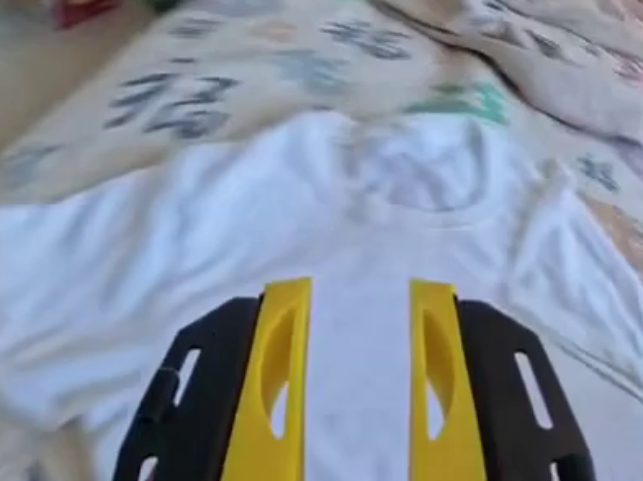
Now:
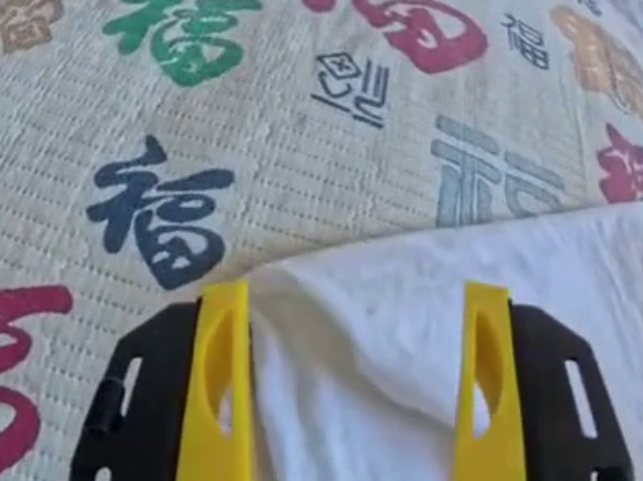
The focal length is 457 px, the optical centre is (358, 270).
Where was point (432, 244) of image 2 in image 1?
out of view
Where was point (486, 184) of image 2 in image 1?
out of view
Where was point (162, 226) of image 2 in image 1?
out of view
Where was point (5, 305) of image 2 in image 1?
out of view
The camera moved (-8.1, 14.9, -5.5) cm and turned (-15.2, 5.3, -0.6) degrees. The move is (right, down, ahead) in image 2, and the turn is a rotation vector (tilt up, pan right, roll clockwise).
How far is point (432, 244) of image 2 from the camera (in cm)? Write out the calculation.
In image 1: out of view, so can't triangulate
Depth ≈ 31.5 cm
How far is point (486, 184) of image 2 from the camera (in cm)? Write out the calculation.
In image 1: out of view, so can't triangulate
Depth ≈ 35.7 cm
